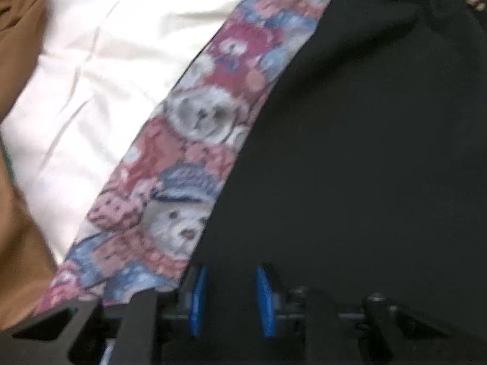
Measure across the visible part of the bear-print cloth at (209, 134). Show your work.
Actual size: about 5.0 cm
Opposite edges: (158, 105), (239, 151)
Size in the image = sqrt((239 - 158)^2 + (151 - 105)^2) = 93 px
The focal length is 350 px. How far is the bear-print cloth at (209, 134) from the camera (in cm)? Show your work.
Distance = focal length * actual size / size in the image = 350 * 5.0 / 93 = 18.8 cm
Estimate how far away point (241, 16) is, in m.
0.207
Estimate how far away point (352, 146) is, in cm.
18.9
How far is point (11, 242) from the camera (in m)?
0.142
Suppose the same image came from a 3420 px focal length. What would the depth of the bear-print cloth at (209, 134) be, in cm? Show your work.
Distance = focal length * actual size / size in the image = 3420 * 5.0 / 93 = 183.9 cm
